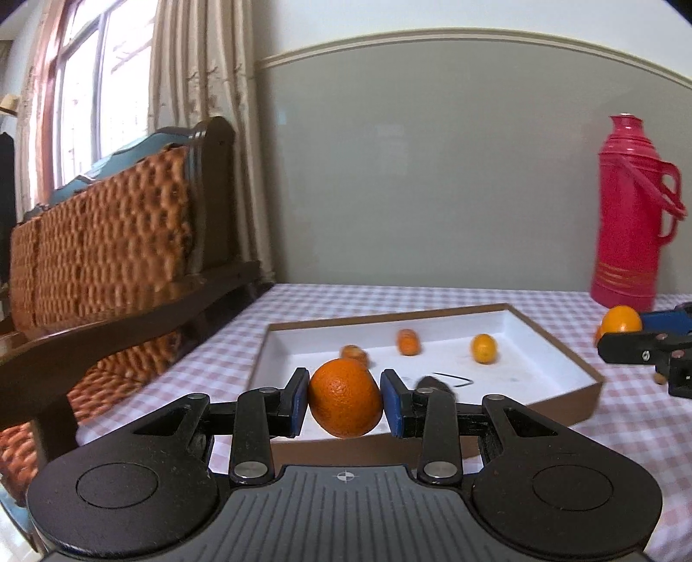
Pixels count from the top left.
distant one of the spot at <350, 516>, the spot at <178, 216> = The spot at <178, 216>.
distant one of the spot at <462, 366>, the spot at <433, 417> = The spot at <462, 366>.
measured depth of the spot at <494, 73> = 19 in.
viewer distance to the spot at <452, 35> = 19 in.
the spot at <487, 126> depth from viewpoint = 21 in.
